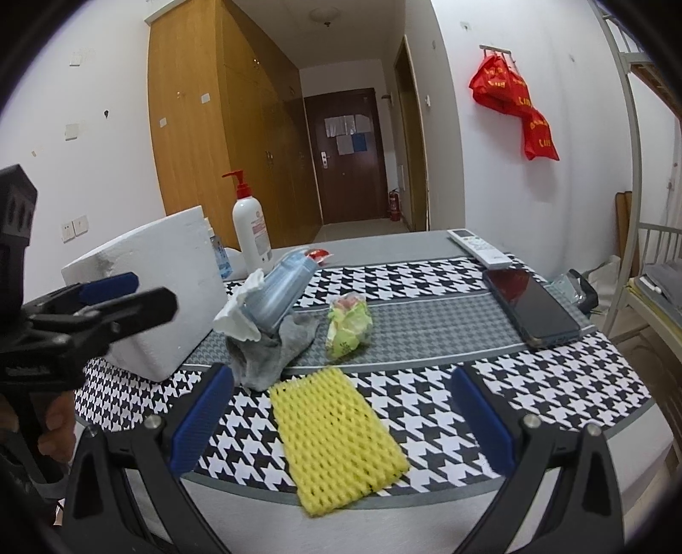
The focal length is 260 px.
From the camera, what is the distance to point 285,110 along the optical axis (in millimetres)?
2344

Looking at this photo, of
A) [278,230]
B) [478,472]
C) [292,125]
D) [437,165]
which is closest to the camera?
[478,472]

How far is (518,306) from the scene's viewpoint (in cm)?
25.2

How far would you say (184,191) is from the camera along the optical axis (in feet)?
4.534

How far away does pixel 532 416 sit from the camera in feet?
0.200

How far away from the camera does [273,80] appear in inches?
75.99

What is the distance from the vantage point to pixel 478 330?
9.84 inches

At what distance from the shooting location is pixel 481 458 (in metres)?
0.131

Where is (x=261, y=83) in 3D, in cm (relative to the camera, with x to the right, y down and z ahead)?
(-69.1, -178.9, 166.1)

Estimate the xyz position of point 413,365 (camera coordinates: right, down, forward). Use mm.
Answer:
(66, 68, 226)

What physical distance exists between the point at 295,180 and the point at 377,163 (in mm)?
1482

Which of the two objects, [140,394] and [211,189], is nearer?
[140,394]

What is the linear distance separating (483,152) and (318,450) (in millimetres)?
1421

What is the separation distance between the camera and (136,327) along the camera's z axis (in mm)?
93

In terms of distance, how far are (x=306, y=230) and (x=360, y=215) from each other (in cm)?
122.9

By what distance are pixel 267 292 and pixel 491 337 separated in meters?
0.237

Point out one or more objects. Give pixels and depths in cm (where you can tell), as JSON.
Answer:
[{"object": "remote", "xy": [478, 247], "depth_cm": 40.0}, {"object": "phone", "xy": [531, 309], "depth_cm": 24.1}, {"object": "yellow foam net", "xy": [339, 435]}, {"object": "houndstooth tablecloth", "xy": [554, 384], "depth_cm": 16.2}]

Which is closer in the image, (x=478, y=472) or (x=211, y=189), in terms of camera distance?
(x=478, y=472)
